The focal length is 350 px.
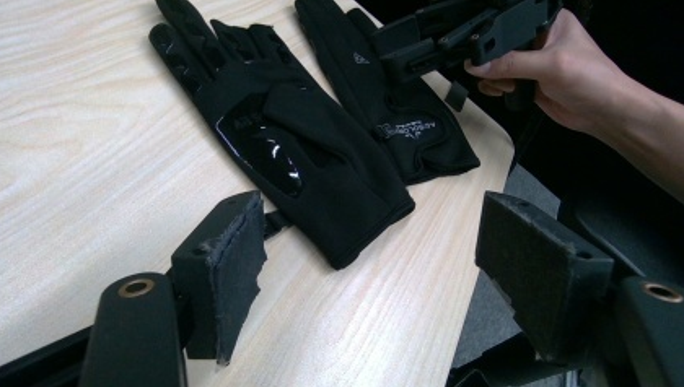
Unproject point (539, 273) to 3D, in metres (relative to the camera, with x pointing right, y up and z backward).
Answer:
(0.043, -0.018, -0.077)

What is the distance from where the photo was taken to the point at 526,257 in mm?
81

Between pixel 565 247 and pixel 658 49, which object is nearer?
pixel 565 247

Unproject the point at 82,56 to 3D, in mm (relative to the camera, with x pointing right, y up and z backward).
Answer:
(-149, 79, -200)

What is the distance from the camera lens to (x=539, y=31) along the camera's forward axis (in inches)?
9.82

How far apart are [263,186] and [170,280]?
14.2 cm

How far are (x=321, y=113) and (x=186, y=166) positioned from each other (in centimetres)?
9.7

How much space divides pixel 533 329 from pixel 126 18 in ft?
0.906

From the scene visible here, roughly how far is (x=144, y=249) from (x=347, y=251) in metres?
0.102

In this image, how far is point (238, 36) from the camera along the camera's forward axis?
0.820 feet

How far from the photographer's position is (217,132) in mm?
209

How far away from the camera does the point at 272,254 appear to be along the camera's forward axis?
19.2 cm

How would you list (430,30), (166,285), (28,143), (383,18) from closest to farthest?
(166,285)
(28,143)
(430,30)
(383,18)

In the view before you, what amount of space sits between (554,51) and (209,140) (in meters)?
0.250

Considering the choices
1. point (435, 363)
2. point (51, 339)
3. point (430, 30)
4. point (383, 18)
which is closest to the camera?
point (51, 339)

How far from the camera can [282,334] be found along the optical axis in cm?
17.3

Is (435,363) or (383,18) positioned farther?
(383,18)

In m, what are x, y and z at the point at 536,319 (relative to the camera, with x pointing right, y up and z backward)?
(0.043, -0.028, -0.077)

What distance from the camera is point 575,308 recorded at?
7.0 cm

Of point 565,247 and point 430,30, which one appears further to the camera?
point 430,30

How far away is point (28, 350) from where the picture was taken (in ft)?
0.427

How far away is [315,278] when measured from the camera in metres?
0.196

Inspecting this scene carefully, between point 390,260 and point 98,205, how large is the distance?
0.161 m
